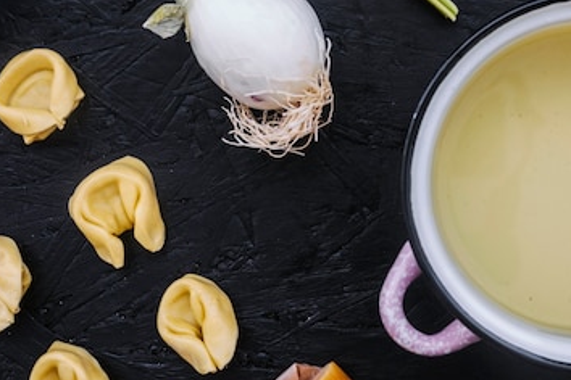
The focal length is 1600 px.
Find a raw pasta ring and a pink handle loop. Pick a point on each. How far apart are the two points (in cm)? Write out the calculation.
Raw pasta ring: at (118, 208), depth ≈ 68.1 cm
Pink handle loop: at (400, 319), depth ≈ 63.6 cm
Difference in the image plane ≈ 12.5 cm
Depth difference = 68.1 − 63.6 = 4.5 cm
Distance = √(difference in the image plane² + depth difference²) = √(12.5² + 4.5²) = 13.3 cm
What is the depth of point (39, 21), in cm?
68.5
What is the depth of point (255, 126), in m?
0.663
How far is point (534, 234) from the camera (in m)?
0.586
